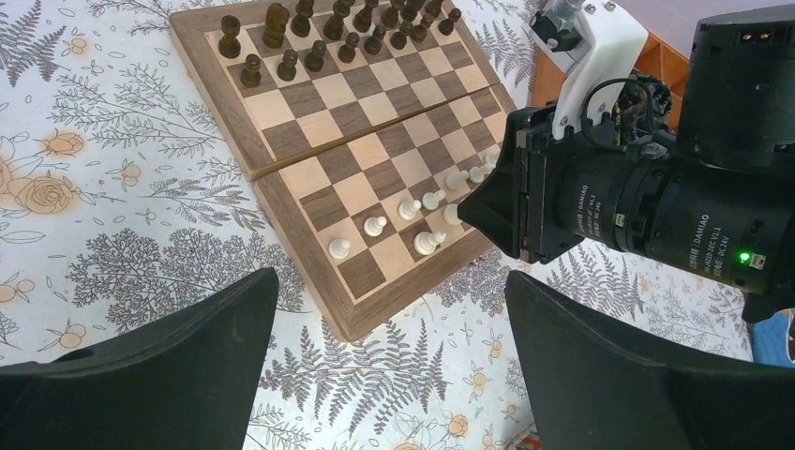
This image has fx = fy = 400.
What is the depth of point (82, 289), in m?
0.263
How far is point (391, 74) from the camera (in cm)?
38.4
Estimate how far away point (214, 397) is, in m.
0.098
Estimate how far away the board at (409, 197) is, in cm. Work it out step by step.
True size: about 14.1 cm
Endpoints: (376, 132), (448, 275)
Size in pixels = sqrt((448 - 376)^2 + (275 - 132)^2) = 160 px
Distance from the camera = focal length * true size / size in pixels = 400 * 14.1 / 160 = 35.2 cm
